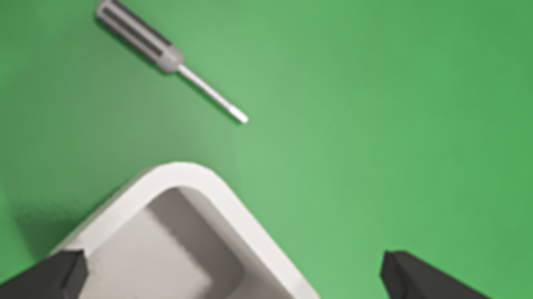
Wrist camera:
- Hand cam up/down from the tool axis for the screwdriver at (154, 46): Up
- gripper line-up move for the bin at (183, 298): 0.03 m to the left and 0.08 m down
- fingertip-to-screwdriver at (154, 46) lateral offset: 0.04 m to the left
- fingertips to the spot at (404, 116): 0.10 m to the right, 0.00 m up and 0.15 m forward
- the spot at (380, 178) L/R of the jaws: Right
